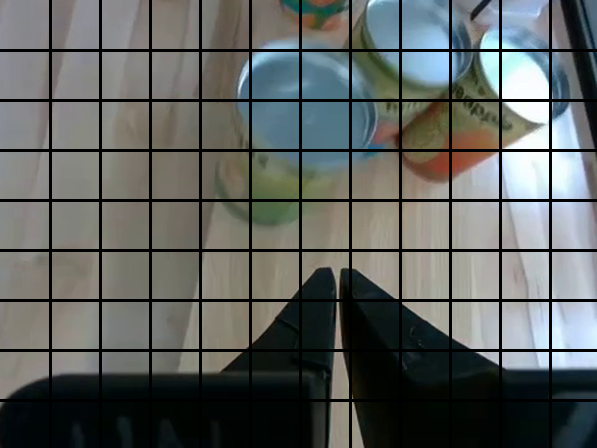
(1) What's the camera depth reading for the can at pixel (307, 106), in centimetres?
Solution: 18.7
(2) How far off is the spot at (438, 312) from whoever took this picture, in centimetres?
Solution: 28.3
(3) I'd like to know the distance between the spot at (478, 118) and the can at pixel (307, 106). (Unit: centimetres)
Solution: 11.6
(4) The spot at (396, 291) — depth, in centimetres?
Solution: 27.9
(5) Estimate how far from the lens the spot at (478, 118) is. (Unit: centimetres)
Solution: 23.9
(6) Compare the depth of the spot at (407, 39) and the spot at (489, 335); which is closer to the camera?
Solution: spot at (407, 39)
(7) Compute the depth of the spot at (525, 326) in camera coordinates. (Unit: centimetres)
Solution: 35.2
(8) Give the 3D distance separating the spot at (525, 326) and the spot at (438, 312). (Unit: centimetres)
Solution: 12.6
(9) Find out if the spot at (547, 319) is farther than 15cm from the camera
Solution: yes
